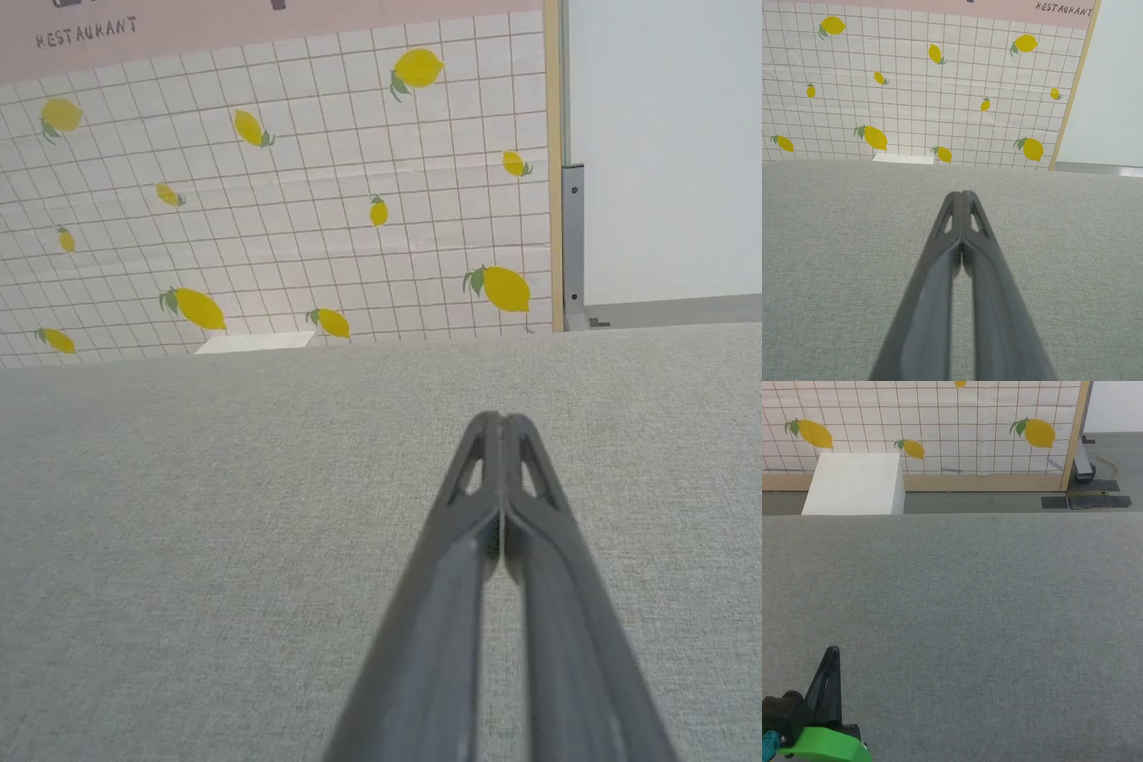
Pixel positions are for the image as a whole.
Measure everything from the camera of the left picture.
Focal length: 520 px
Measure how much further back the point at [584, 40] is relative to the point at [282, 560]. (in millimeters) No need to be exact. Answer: 558 mm
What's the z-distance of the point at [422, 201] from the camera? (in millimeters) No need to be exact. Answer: 880 mm
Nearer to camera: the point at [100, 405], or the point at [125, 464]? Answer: The point at [125, 464]
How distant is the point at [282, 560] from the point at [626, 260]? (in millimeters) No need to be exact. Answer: 978 mm
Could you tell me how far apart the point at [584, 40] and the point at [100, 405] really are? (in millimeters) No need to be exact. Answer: 897 mm
